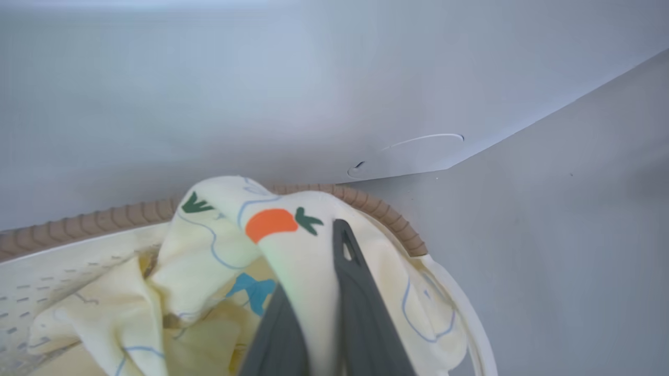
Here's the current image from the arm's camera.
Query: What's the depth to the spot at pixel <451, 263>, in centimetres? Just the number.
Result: 32.8
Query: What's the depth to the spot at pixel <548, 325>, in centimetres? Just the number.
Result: 34.8
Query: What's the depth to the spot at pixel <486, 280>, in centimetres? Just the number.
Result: 33.7
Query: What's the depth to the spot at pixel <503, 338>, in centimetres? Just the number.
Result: 32.1
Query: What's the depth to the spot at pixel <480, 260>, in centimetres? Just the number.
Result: 34.3
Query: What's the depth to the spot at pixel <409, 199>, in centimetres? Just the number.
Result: 33.3
